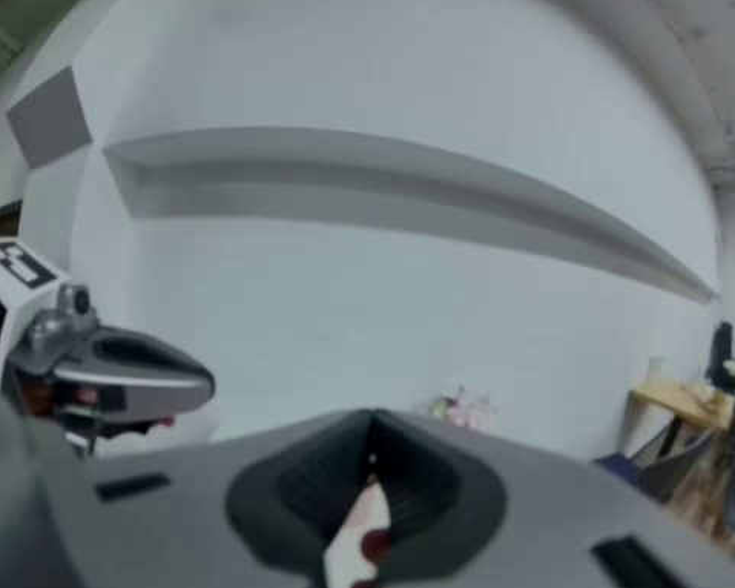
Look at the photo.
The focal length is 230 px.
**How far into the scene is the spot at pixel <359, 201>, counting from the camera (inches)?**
23.6 inches

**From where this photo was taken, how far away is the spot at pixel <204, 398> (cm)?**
13.0 centimeters

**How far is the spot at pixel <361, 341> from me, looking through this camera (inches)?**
24.0 inches

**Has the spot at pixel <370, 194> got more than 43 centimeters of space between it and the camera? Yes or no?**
yes

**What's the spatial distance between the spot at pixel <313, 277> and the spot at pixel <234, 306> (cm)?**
22.8 centimeters

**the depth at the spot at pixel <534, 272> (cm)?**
69.1 centimeters

